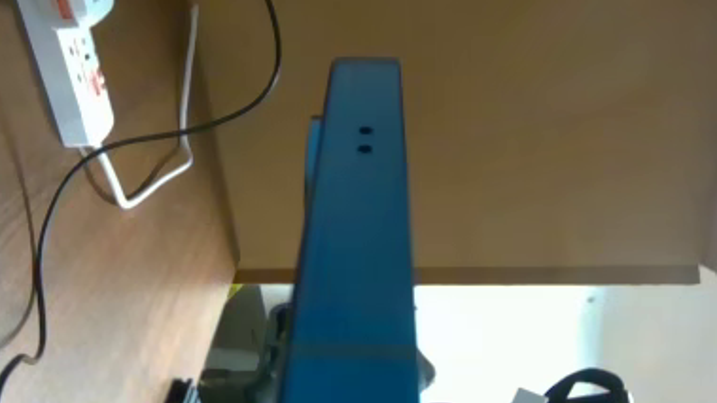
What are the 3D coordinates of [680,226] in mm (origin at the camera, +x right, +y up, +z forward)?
(504, -38, 954)

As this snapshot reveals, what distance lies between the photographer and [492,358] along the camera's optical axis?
9.281 feet

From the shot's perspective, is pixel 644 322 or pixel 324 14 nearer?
pixel 324 14

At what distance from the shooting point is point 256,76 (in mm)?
903

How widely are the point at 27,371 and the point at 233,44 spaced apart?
0.56 metres

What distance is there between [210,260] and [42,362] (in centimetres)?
42.7

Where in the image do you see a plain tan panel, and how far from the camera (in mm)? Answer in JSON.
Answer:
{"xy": [551, 50], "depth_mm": 845}

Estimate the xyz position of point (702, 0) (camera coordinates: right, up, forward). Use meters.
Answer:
(0.454, 0.264, 0.800)

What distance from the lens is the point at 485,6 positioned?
0.83m

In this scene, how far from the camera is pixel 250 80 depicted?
90.7 cm

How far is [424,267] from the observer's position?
3.391ft

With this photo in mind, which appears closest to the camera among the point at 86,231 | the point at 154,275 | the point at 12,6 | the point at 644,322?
the point at 12,6

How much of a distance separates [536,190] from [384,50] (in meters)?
0.32

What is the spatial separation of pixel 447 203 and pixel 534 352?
2.04m

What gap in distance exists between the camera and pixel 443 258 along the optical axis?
102.5 cm

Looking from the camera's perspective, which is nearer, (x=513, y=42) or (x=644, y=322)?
(x=513, y=42)

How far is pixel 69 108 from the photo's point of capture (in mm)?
508

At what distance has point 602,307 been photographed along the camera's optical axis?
103.29 inches
